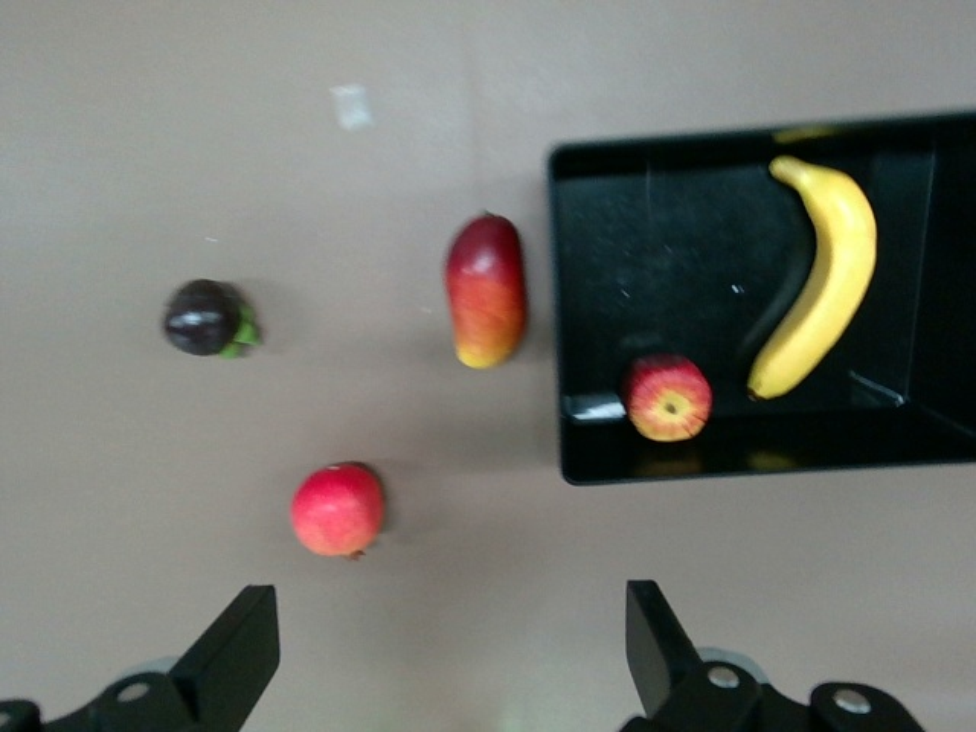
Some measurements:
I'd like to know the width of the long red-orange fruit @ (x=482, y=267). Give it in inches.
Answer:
Around 2.3 in.
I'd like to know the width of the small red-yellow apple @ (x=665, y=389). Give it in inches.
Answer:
Around 2.7 in.
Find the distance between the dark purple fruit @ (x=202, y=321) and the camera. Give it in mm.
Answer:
Around 463 mm.
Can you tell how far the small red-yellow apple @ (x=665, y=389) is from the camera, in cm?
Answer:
Around 45.5 cm.
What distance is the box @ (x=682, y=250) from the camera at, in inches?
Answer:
Around 19.2 in.
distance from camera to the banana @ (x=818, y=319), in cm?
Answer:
Around 46.2 cm.
